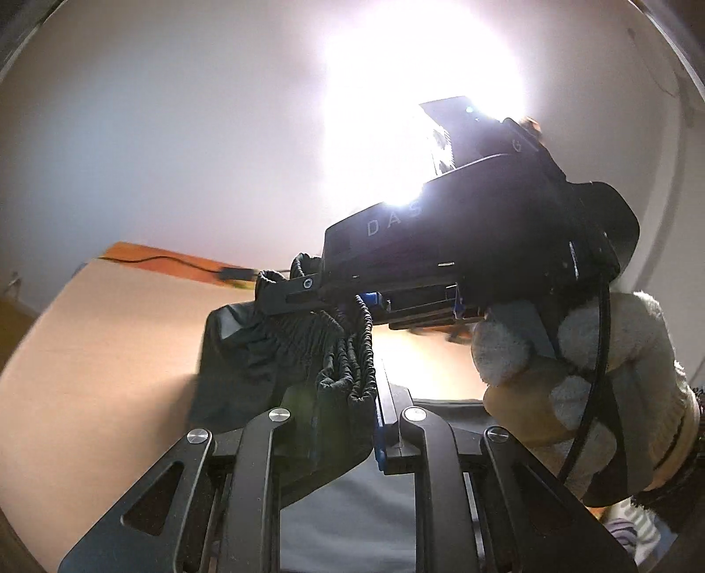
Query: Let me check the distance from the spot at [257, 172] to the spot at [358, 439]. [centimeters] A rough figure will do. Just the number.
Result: 44
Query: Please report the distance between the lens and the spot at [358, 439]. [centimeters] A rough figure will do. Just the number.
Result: 10
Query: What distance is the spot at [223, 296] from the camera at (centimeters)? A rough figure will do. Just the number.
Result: 37
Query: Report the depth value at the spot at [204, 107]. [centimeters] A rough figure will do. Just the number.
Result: 33
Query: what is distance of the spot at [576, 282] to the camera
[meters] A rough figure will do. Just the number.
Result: 0.08
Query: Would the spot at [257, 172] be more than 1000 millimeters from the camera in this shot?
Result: No.
